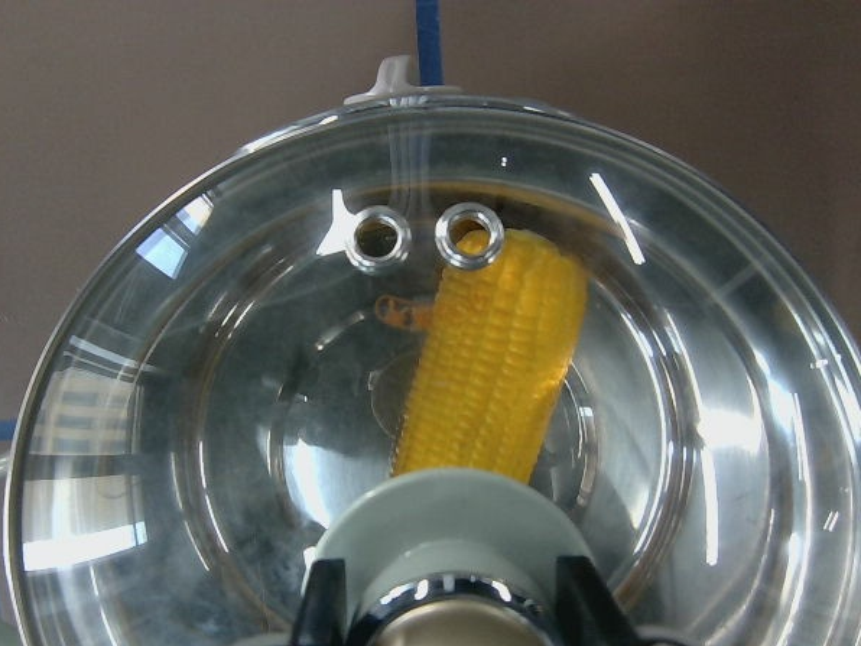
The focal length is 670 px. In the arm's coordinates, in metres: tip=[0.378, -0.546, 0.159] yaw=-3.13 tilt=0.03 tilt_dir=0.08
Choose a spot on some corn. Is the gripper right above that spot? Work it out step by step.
Corn: at (506, 318)
Spot straight below the gripper: (452, 593)
Offset right in the picture ≈ 0.020 m
Offset up in the picture ≈ 0.062 m
Picture right, in the arm's axes = (cos(yaw), sin(yaw)) = (cos(-3.13), sin(-3.13)) = (-1.000, -0.012)
Picture up, in the arm's axes = (-sin(yaw), cos(yaw)) = (0.012, -1.000)
Move = offset right * picture right + offset up * picture up = 0.020 * (-1.000, -0.012) + 0.062 * (0.012, -1.000) = (-0.019, -0.062) m
Goal = tip + move = (0.378, -0.546) + (-0.019, -0.062) = (0.359, -0.608) m
Distance to move = sqrt((-0.019)^2 + (-0.062)^2) = 0.065 m
Lined up (within 0.02 m)? 0.065 >= 0.02, so no
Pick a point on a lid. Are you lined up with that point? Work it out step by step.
Lid: at (214, 405)
Spot straight below the gripper: (452, 593)
Offset right in the picture ≈ -0.086 m
Offset up in the picture ≈ 0.029 m
Picture right, in the arm's axes = (cos(yaw), sin(yaw)) = (cos(-3.13), sin(-3.13)) = (-1.000, -0.012)
Picture up, in the arm's axes = (-sin(yaw), cos(yaw)) = (0.012, -1.000)
Move = offset right * picture right + offset up * picture up = -0.086 * (-1.000, -0.012) + 0.029 * (0.012, -1.000) = (0.086, -0.028) m
Goal = tip + move = (0.378, -0.546) + (0.086, -0.028) = (0.464, -0.574) m
Distance to move = sqrt(0.086^2 + (-0.028)^2) = 0.090 m
Lined up (within 0.02 m)? 0.090 >= 0.02, so no
